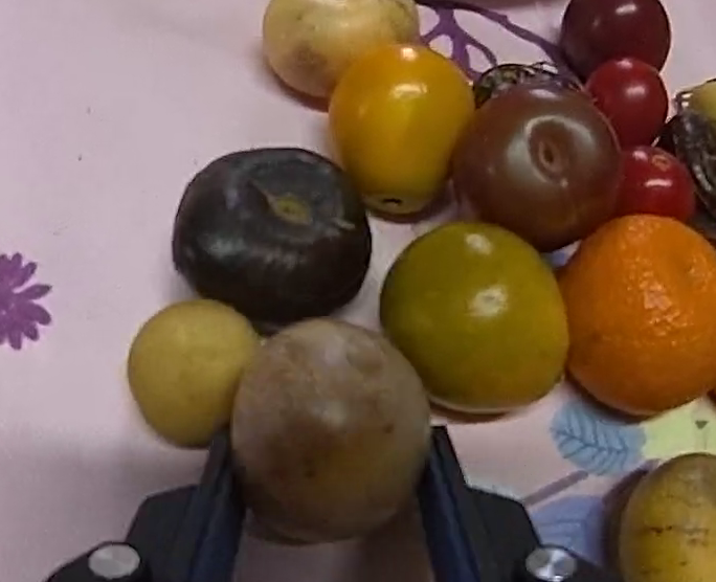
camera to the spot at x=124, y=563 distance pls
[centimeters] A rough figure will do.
approximately 8 centimeters
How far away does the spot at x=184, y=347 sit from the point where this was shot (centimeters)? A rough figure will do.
approximately 12 centimeters
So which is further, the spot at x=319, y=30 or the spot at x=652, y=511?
the spot at x=319, y=30
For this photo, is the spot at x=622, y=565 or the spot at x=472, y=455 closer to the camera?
the spot at x=622, y=565
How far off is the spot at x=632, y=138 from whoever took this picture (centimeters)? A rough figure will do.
approximately 18 centimeters
